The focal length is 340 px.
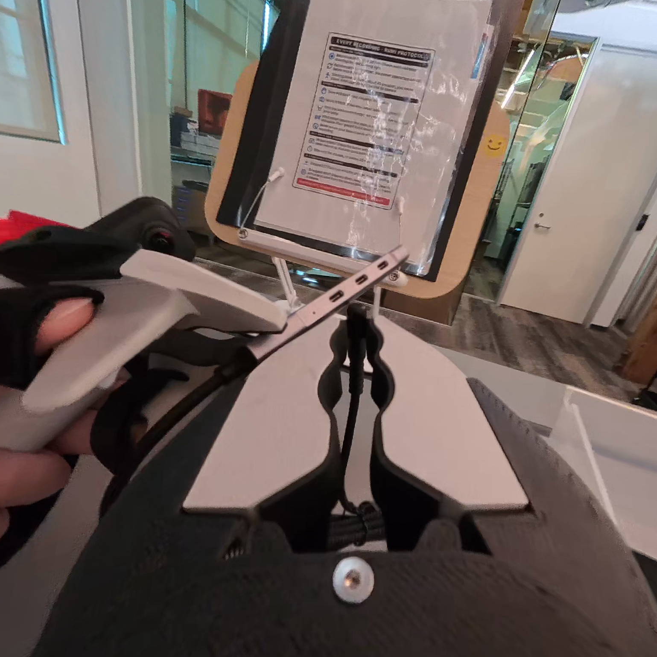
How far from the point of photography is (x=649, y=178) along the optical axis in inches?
118.29

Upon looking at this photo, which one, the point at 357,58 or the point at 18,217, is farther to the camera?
the point at 18,217

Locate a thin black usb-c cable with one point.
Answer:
(356, 357)

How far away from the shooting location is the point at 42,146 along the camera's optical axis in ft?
9.03

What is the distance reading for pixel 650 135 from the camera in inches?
114.53

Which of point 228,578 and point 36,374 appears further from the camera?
point 36,374

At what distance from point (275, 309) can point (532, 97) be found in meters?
4.46

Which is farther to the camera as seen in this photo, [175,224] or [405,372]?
[175,224]

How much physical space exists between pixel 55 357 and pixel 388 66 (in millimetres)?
448

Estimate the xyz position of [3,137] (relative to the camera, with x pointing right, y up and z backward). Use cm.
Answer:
(-211.1, 124.4, -254.2)

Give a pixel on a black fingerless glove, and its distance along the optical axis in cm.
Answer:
[15,330], 10.6 cm

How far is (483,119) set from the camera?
0.38 metres

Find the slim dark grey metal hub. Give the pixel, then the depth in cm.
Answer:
[350, 287], 12.9 cm

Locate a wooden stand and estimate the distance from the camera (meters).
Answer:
(480, 179), 0.379 meters

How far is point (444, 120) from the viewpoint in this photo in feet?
1.27

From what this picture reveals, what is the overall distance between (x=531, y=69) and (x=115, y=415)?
15.164 ft

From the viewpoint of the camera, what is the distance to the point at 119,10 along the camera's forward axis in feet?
8.68

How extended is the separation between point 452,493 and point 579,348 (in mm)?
3560

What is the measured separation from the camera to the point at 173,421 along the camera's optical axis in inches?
4.96

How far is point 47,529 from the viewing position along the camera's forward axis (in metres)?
0.22

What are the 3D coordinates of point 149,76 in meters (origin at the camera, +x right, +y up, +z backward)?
(-1.434, 2.055, -3.071)
